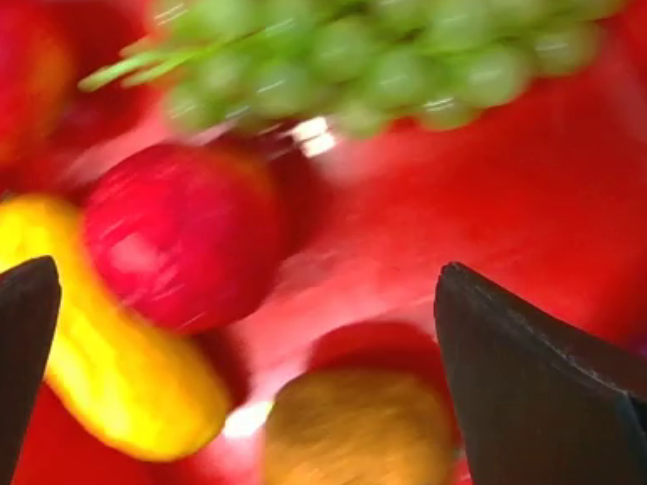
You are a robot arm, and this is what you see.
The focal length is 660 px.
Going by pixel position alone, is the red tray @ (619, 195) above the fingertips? yes
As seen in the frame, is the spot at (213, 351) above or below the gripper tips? below
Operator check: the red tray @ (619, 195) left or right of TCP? right
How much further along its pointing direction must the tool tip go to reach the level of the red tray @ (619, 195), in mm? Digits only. 54
